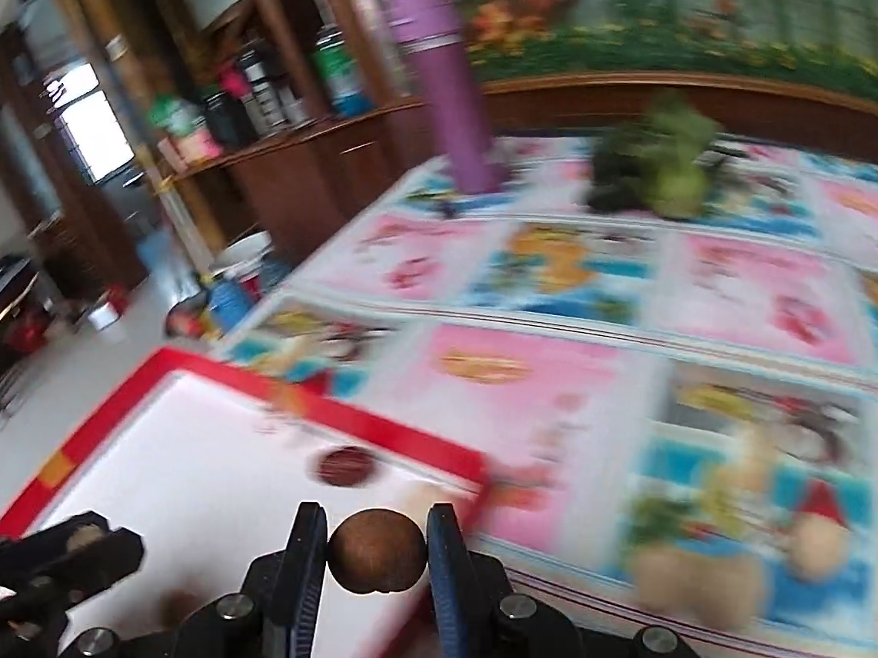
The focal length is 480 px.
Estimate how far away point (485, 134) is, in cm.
41.3
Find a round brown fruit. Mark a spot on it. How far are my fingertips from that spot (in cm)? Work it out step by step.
Where the fingertips would meet: pixel (379, 524), depth ≈ 12.9 cm
Round brown fruit: pixel (378, 551), depth ≈ 11.1 cm
Ahead = object depth − fingertip depth = 11.1 − 12.9 = -1.8 cm
Right of the fingertips ≈ 0.0 cm
Down from the fingertips ≈ 0.2 cm
Distance = √(ahead² + right² + down²) = √((-1.8)² + 0.0² + 0.2²) = 1.8 cm
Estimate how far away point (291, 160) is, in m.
1.36
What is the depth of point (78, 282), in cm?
349.9
